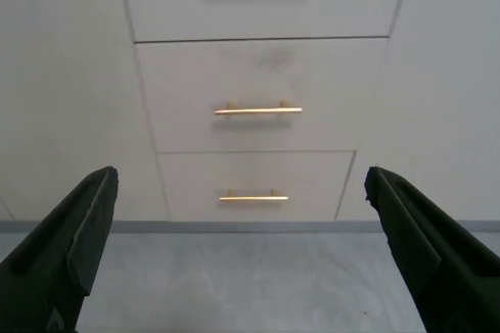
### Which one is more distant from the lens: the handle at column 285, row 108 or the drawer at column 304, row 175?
drawer

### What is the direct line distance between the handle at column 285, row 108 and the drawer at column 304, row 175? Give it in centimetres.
18.4

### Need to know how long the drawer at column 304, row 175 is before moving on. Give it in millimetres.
402

